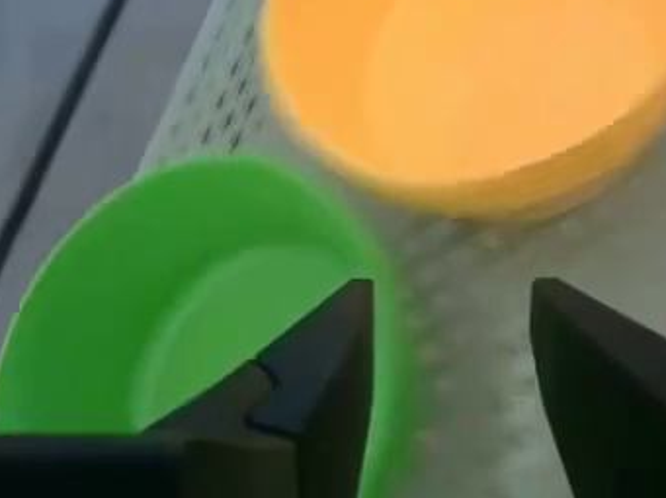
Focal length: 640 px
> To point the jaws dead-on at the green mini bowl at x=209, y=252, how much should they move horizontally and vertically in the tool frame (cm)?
left 7.6cm, then down 3.7cm
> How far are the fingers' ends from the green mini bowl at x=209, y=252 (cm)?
13.4cm
